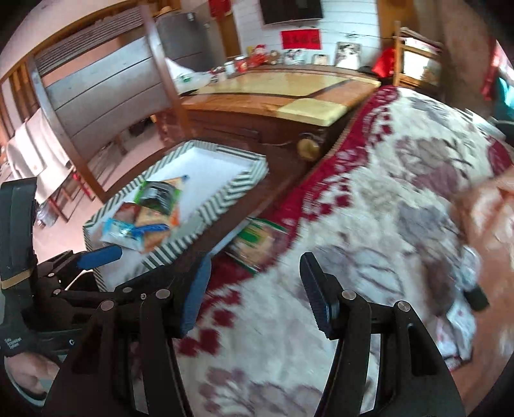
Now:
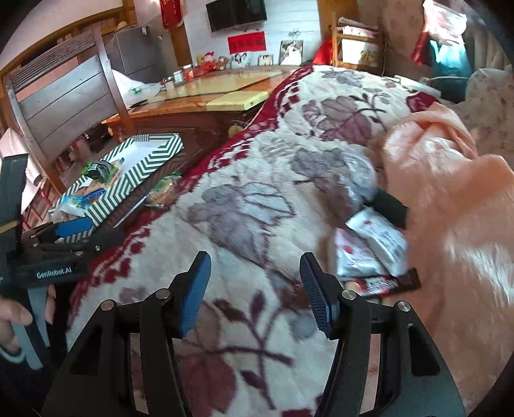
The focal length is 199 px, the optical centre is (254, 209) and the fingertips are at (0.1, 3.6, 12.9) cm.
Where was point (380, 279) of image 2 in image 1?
[452, 360]
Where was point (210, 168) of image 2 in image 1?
[308, 213]
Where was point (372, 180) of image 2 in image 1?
[476, 276]
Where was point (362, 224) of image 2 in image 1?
[456, 315]
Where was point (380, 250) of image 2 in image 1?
[461, 339]
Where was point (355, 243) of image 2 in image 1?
[446, 331]
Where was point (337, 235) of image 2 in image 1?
[438, 325]
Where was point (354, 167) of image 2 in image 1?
[466, 260]
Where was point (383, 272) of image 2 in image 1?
[455, 354]
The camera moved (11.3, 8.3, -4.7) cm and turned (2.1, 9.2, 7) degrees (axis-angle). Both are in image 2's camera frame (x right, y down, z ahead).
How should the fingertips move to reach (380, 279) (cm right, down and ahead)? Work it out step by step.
In image 1: (452, 360)
Lens distortion: too large to triangulate
Estimated depth: about 16.0 cm
Right of the camera: about 12.6 cm
Down from the camera: about 7.0 cm
From the fingertips = (right, down, depth) - fingertips = (12.6, 7.0, 16.0) - (0.1, 3.6, 12.9) = (12.5, 3.4, 3.1) cm
If I closed now, would that point be between the fingertips? no
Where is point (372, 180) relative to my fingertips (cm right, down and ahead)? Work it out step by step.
In image 1: (476, 276)
Lens distortion: too large to triangulate
Estimated depth: about 18.7 cm
Right of the camera: about 12.9 cm
Down from the camera: about -3.2 cm
From the fingertips = (right, down, depth) - fingertips = (12.9, -3.2, 18.7) - (0.1, 3.6, 12.9) = (12.8, -6.8, 5.8) cm
If I closed now, would that point be between the fingertips? no
